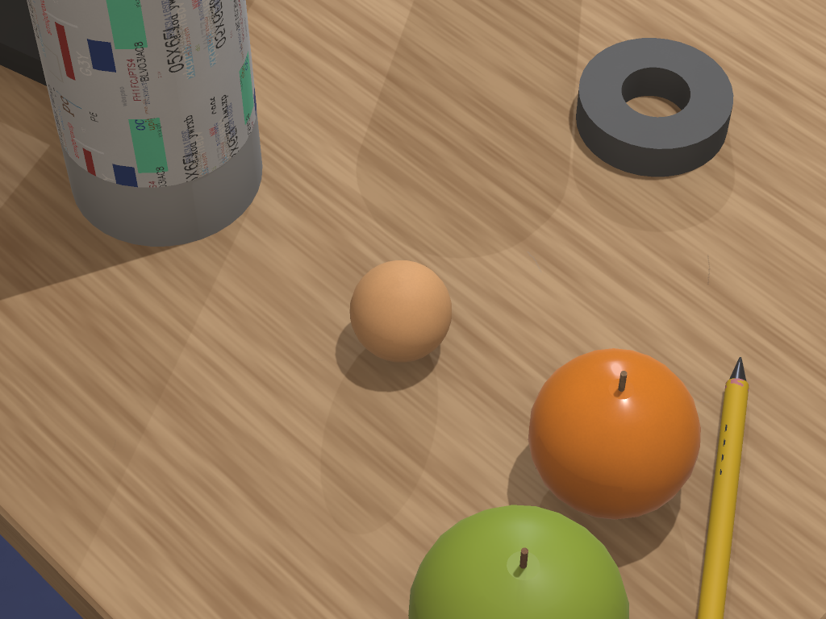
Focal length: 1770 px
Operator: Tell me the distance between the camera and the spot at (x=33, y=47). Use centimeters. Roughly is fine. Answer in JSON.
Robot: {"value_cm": 84}
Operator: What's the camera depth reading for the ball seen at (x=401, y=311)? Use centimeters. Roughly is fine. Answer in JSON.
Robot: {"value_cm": 72}
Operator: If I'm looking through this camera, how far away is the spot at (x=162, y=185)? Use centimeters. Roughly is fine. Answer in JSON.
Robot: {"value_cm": 76}
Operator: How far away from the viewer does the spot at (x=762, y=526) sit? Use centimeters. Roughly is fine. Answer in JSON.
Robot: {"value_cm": 70}
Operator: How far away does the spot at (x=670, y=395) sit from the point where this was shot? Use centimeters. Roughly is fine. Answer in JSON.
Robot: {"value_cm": 67}
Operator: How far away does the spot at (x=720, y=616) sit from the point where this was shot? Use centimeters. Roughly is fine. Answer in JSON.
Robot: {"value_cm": 67}
